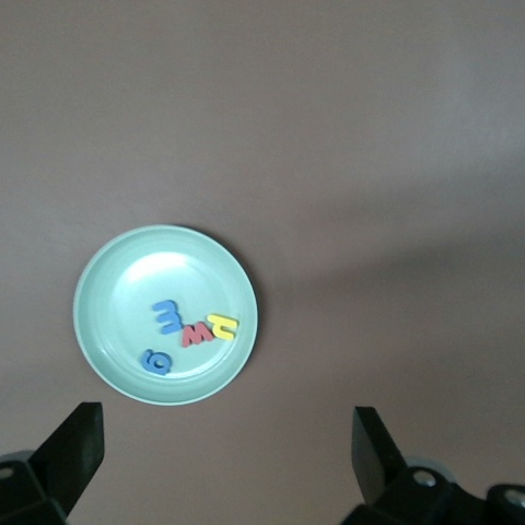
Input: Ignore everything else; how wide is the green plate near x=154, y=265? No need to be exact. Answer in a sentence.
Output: Edge to edge, the green plate near x=154, y=265 spans 0.20 metres.
